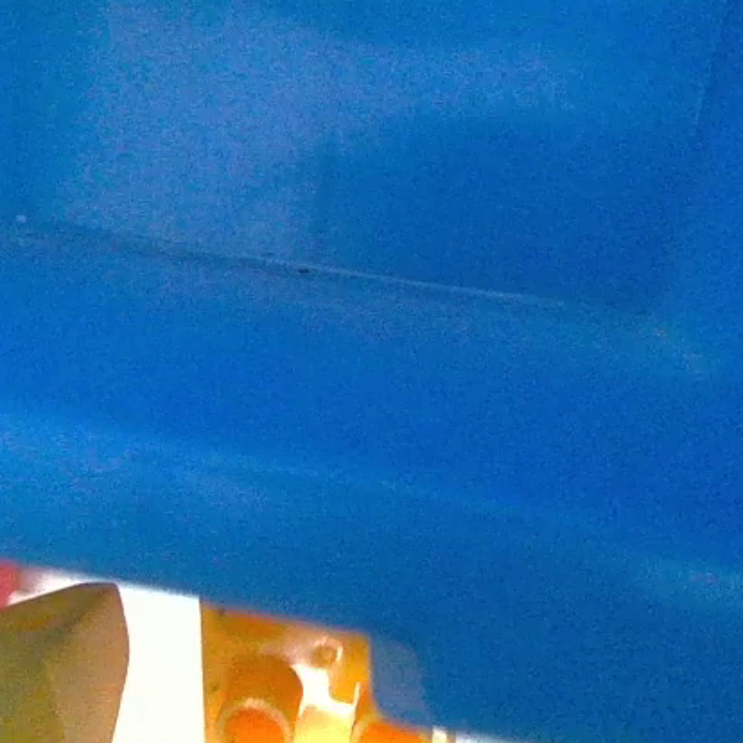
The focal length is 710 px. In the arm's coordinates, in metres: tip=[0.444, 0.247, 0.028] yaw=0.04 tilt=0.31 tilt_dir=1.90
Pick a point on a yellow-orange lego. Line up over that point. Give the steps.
Yellow-orange lego: at (311, 711)
Where the gripper would land: (349, 620)
Gap right in the picture ~ -0.004 m
Gap up in the picture ~ -0.008 m
Picture right, in the arm's axes = (cos(yaw), sin(yaw)) = (cos(0.04), sin(0.04)) = (0.999, 0.040)
Picture up, in the arm's axes = (-sin(yaw), cos(yaw)) = (-0.040, 0.999)
Move = gap right * picture right + gap up * picture up = -0.004 * (0.999, 0.040) + (-0.008) * (-0.040, 0.999) = (-0.004, -0.008) m
New position = tip + move = (0.444, 0.247) + (-0.004, -0.008) = (0.440, 0.239) m
Distance to move = sqrt((-0.004)**2 + (-0.008)**2) = 0.009 m
Lined up already (within 0.02 m)? 0.009 < 0.02, so yes
